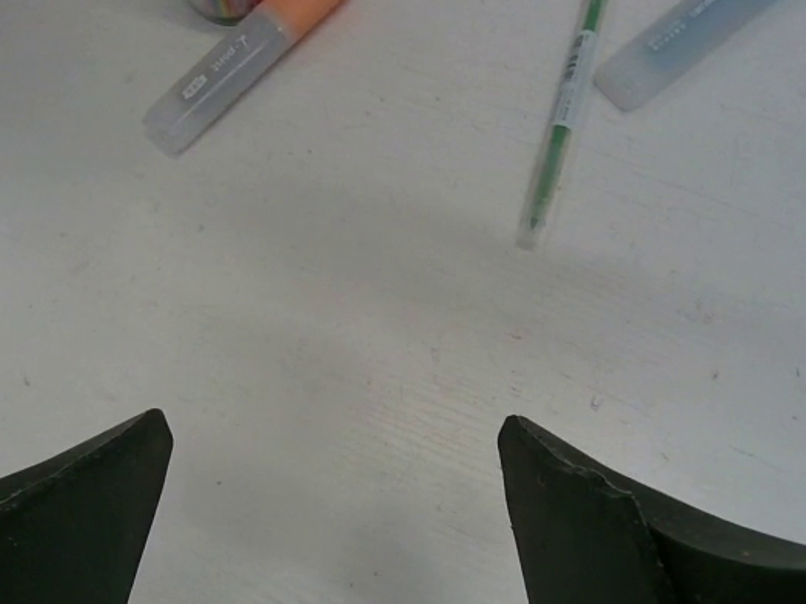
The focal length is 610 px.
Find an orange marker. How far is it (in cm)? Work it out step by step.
Location: (250, 46)
Edges: (228, 36), (263, 73)
Size in pixels = sqrt((263 - 228)^2 + (73 - 36)^2) = 51 px
Actual size: about 2.2 cm
Depth = focal length * actual size / size in pixels = 610 * 2.2 / 51 = 26.3 cm
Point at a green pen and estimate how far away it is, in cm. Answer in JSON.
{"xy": [575, 83], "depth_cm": 26.0}
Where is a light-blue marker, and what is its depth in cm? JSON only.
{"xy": [663, 53], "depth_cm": 25.1}
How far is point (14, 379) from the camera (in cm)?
25.8
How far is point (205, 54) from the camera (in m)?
0.285
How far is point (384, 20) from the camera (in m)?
0.280
